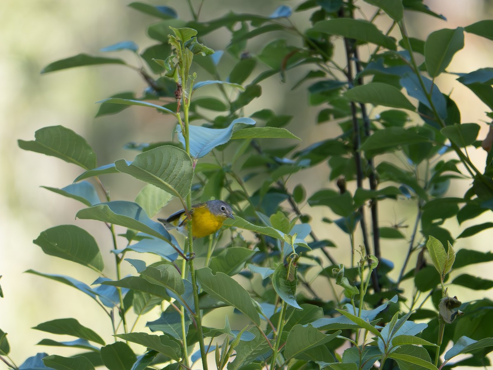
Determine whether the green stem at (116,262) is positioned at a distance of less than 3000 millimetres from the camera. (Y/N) Y
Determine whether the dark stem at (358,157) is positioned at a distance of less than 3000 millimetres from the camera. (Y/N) Y
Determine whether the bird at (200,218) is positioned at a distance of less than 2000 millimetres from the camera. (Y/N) Y
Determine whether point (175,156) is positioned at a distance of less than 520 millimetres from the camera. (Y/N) N
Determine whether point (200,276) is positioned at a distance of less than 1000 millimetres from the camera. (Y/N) Y
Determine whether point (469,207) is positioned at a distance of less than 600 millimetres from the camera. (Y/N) N
